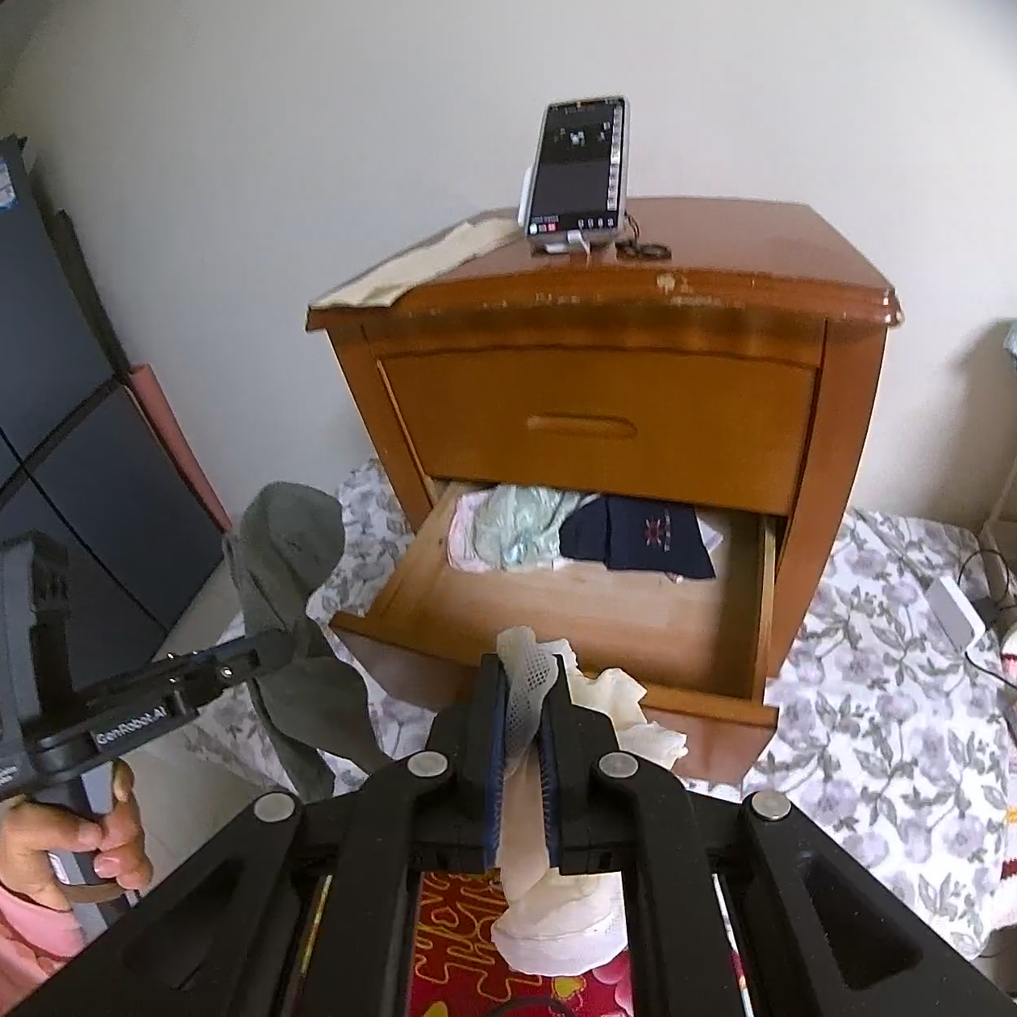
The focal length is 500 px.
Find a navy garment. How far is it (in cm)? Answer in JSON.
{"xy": [643, 538], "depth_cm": 50.2}
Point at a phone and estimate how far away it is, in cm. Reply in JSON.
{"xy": [579, 171], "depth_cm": 30.9}
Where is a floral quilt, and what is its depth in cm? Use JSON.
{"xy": [894, 695], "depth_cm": 48.5}
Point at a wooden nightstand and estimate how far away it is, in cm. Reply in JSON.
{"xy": [611, 340], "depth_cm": 34.6}
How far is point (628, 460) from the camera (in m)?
0.428
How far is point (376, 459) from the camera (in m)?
1.091
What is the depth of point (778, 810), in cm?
6.5
